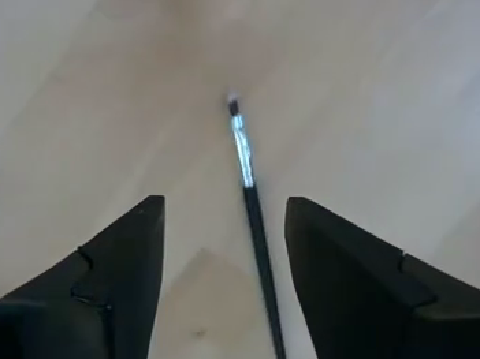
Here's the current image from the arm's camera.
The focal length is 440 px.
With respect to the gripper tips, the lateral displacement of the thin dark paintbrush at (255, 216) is 21 millimetres right.
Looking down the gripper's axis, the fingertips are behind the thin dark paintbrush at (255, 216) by 72 millimetres.
